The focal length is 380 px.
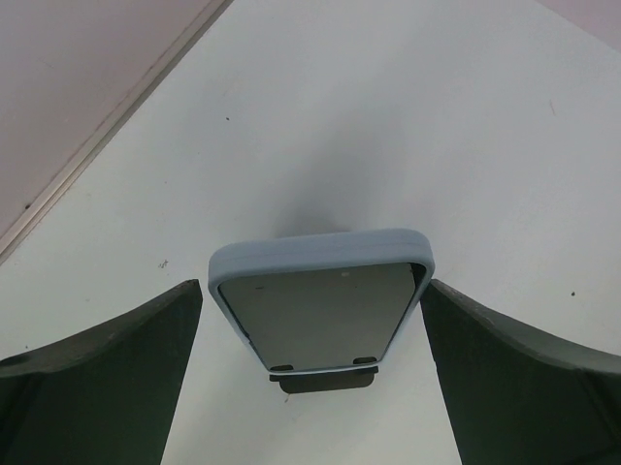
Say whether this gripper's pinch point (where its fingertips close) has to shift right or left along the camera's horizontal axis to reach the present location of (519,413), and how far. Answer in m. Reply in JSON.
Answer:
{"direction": "right", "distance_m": 0.045}

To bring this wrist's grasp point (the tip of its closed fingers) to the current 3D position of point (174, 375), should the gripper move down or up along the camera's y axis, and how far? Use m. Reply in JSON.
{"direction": "down", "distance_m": 0.028}

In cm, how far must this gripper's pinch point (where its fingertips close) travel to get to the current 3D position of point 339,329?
3.3

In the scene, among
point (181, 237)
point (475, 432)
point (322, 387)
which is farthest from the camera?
point (181, 237)

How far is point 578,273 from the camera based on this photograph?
0.963 ft

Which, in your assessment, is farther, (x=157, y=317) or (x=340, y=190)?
(x=340, y=190)

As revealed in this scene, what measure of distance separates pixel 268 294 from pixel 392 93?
0.822 ft

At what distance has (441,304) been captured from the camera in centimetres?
12.4

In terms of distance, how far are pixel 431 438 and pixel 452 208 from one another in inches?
6.89

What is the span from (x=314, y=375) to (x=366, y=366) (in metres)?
0.055

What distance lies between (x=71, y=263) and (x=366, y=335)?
9.92 inches

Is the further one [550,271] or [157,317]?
[550,271]

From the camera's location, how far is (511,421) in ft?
0.267

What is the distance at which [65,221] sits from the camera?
306 millimetres

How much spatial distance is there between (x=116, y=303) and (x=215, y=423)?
0.120 m

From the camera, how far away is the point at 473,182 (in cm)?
30.6

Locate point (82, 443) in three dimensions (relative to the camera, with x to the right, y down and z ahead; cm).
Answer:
(-4.6, 4.1, 7.5)

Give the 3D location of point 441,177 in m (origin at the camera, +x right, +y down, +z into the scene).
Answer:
(0.103, -0.047, 0.307)

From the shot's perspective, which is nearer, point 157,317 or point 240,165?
point 157,317

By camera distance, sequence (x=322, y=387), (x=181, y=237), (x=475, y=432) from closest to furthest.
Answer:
(x=475, y=432), (x=322, y=387), (x=181, y=237)

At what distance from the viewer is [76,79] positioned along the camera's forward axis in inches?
11.99

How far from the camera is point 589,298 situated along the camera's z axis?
0.291 meters

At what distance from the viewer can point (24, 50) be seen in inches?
10.27

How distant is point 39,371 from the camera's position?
6.5cm

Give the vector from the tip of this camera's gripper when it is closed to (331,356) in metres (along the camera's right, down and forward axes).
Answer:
(0.012, 0.050, 0.061)

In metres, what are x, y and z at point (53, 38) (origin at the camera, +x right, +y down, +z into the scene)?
(-0.188, -0.143, 0.271)

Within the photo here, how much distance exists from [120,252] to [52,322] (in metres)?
0.074
